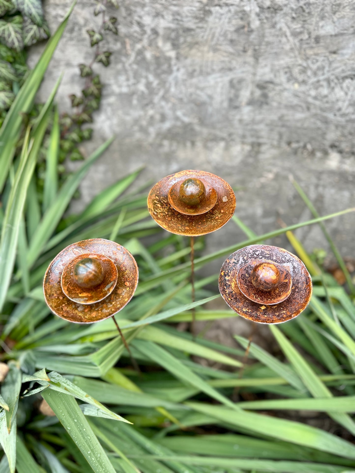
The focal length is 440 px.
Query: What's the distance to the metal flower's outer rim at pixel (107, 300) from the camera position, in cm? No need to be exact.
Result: 43
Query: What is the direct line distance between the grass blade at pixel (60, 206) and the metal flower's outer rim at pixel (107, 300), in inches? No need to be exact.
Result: 14
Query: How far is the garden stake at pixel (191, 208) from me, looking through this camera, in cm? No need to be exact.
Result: 45
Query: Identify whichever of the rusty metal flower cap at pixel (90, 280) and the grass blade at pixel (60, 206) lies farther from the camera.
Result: grass blade
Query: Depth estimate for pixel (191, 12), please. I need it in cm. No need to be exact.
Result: 62
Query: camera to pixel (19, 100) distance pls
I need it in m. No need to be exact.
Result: 0.68
